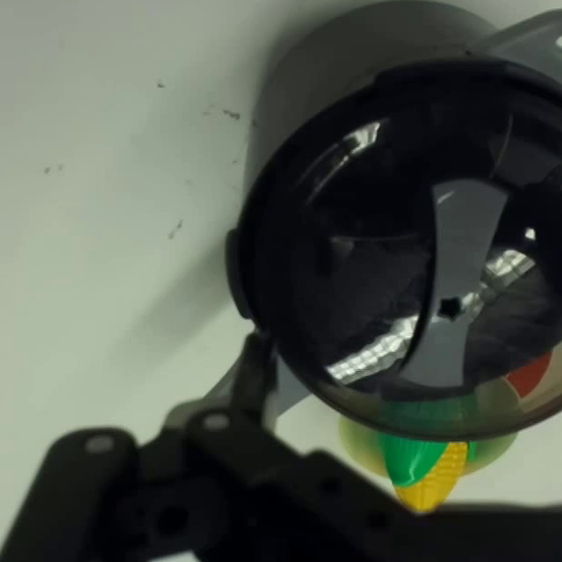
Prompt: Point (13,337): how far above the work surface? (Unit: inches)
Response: 0.0 inches.

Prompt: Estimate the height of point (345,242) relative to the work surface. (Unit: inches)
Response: 4.1 inches.

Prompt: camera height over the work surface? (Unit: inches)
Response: 9.6 inches.

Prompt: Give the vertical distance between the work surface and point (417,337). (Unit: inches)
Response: 4.4 inches.

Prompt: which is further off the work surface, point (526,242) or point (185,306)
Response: Point (526,242).

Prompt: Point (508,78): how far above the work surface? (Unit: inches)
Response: 3.7 inches.

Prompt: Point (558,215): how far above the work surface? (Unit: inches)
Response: 4.1 inches.

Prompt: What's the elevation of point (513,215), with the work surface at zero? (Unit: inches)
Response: 4.1 inches.

